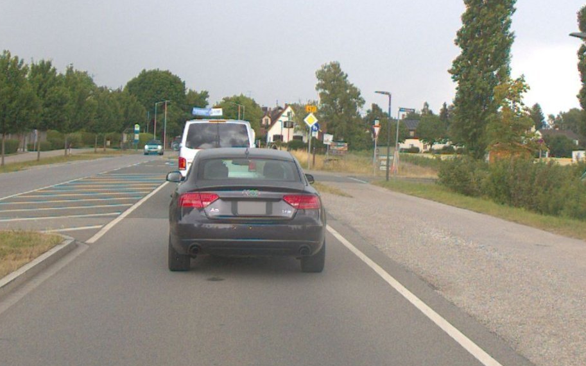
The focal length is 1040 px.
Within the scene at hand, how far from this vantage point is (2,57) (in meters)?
63.0

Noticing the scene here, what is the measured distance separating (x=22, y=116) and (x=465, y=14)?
89.0 feet

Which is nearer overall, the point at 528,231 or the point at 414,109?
the point at 528,231

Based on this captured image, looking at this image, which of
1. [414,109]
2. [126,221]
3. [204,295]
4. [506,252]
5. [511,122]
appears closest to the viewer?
[204,295]

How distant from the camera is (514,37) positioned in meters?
59.4

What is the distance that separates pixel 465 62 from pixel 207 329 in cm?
5331

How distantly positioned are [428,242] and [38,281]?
7.47 metres

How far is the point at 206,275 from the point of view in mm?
11585

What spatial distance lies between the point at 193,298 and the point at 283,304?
90 centimetres

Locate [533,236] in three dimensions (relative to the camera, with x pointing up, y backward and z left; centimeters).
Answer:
(-99, -2044, -466)

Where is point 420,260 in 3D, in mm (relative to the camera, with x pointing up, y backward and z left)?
(-987, -14065, -1712)

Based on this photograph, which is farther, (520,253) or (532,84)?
(532,84)

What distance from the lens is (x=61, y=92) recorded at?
74.7 m

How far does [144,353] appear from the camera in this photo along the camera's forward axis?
24.3 ft

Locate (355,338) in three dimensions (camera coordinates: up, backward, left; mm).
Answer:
(-1138, -8026, -474)

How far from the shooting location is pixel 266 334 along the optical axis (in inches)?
321

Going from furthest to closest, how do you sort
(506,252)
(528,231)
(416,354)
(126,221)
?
(528,231) > (126,221) > (506,252) > (416,354)

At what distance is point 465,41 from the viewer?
200 ft

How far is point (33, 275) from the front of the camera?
11.2 meters

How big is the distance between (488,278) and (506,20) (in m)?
49.4

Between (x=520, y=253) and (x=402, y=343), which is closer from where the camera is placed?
(x=402, y=343)

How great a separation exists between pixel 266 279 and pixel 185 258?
0.97 metres

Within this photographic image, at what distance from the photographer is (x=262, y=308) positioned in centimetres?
939
